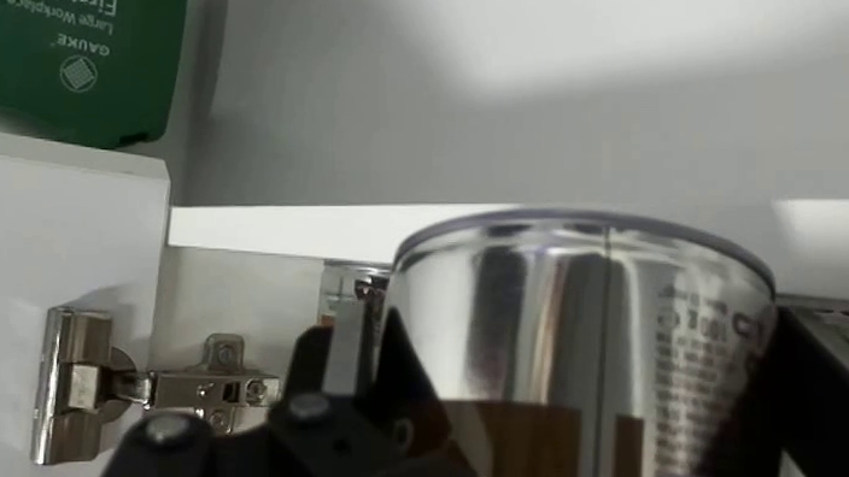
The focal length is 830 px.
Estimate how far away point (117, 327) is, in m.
0.375
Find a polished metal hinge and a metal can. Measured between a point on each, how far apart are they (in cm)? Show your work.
Polished metal hinge: at (92, 384), depth ~ 35.6 cm
Metal can: at (585, 318), depth ~ 13.4 cm
Gap across the image ~ 16.3 cm
Depth gap = 35.6 - 13.4 = 22.2 cm
Distance = sqrt(gap across the image**2 + depth gap**2) = sqrt(16.3**2 + 22.2**2) = 27.5 cm
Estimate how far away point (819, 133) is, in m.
0.418
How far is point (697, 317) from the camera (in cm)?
13.6
